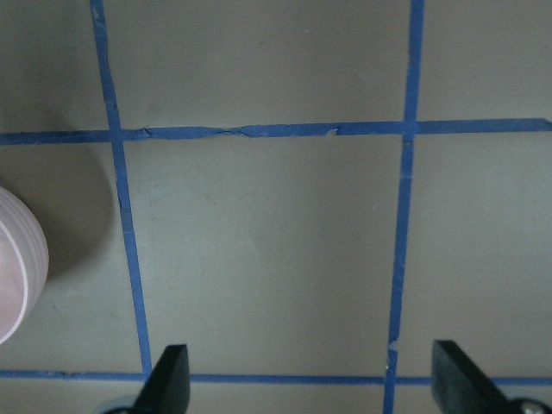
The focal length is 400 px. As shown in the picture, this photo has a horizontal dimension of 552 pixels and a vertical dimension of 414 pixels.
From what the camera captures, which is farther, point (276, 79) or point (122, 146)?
point (122, 146)

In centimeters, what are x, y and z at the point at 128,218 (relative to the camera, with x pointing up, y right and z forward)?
(-1.3, -13.3, 34.8)

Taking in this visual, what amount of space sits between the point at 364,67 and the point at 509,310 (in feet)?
0.809

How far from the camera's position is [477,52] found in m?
0.294

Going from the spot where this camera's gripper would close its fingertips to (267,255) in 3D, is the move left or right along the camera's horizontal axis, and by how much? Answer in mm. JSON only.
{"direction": "left", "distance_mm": 23}

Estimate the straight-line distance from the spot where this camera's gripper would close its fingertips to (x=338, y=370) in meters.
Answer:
0.245

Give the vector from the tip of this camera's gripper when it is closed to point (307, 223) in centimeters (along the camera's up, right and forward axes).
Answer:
(4.3, 1.2, 18.0)

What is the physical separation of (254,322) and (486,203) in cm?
22.6

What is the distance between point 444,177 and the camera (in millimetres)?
322

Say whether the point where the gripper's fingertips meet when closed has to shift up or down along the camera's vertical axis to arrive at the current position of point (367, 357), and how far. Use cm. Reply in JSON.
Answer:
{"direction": "down", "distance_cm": 8.4}

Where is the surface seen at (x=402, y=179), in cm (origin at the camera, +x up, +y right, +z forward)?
(2.0, 9.9, 32.4)

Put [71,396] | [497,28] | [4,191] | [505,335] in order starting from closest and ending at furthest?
[497,28] < [4,191] < [505,335] < [71,396]

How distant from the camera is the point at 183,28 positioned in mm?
301

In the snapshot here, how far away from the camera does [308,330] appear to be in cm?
36.9

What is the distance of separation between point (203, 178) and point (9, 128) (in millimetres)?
167

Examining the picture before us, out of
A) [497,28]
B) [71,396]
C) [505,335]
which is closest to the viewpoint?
[497,28]

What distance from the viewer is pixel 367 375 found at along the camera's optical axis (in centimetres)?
38.0

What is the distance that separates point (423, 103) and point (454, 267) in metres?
0.143

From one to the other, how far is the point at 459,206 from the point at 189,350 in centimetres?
27.9

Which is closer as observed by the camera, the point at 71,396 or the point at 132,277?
the point at 132,277

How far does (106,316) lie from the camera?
0.378 m

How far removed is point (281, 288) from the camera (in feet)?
1.175

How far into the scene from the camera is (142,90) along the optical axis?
31.6cm

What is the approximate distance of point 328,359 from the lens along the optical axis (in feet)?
1.237

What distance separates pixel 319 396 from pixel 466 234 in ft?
0.684

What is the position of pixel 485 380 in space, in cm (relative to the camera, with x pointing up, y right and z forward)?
(-5.1, 5.9, 11.5)

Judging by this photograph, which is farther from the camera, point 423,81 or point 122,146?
point 122,146
